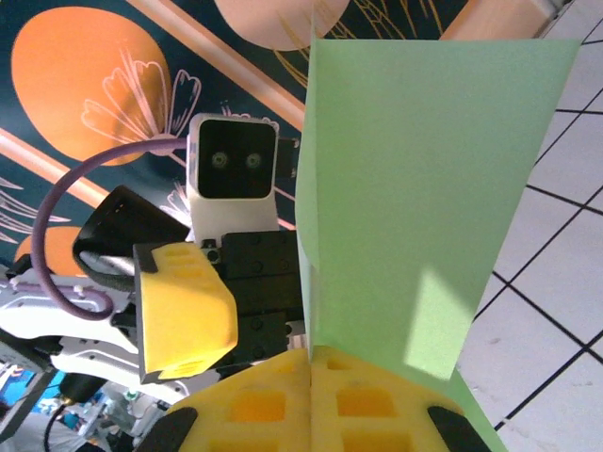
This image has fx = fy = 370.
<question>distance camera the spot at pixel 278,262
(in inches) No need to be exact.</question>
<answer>~8 in</answer>
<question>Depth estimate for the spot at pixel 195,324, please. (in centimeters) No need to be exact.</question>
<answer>~12 cm</answer>
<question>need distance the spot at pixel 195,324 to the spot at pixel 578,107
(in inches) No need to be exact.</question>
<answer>~20 in</answer>
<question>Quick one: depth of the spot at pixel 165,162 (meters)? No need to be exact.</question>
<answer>~0.71 m</answer>
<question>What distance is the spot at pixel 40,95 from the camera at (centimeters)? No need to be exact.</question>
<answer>~66 cm</answer>
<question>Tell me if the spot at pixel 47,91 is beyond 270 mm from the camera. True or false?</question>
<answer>true</answer>
